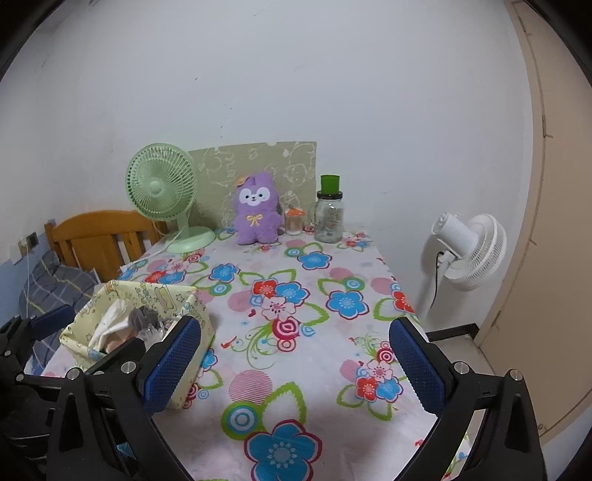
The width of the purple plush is 0.122 m.
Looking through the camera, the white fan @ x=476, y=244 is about 0.566 m away.
